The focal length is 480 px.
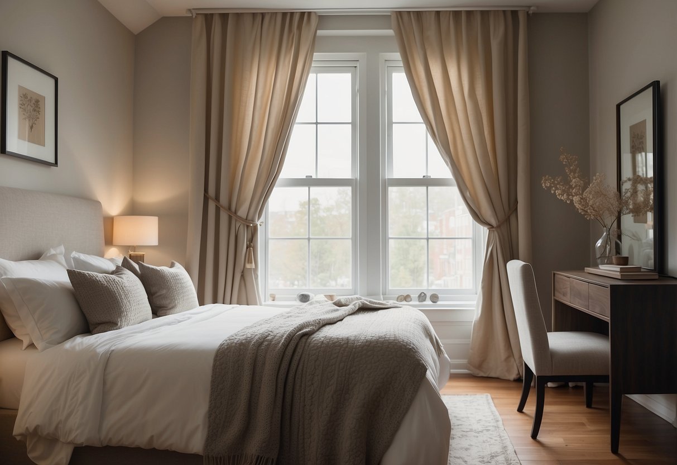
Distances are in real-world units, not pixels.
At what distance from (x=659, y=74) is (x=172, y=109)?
356 centimetres

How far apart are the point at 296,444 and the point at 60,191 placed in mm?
2372

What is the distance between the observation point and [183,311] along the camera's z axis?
9.27 feet

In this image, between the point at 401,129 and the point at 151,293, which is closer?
the point at 151,293

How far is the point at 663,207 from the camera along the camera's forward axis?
289cm

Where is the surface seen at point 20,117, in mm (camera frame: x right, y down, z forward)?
(-1850, -670, 2777)

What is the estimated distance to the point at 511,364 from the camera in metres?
3.66

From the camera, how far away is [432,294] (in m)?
3.98

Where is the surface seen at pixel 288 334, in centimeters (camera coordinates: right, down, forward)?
(-21, 42, 197)

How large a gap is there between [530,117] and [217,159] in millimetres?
2576

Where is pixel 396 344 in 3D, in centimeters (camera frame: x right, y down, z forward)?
(23, 44, 188)

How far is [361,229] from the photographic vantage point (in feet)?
13.1

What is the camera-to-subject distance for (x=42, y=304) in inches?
83.3

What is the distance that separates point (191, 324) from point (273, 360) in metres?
0.76

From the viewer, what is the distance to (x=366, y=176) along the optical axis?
3988 millimetres

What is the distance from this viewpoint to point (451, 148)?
12.6 feet

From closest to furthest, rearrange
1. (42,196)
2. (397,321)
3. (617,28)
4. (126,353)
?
1. (126,353)
2. (397,321)
3. (42,196)
4. (617,28)

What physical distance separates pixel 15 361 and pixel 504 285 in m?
3.13

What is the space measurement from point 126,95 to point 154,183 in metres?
0.74

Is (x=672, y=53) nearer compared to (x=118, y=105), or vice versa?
(x=672, y=53)

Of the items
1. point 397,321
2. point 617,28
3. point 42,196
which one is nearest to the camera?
point 397,321

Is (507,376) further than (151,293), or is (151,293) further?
(507,376)

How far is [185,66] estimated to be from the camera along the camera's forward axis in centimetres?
404
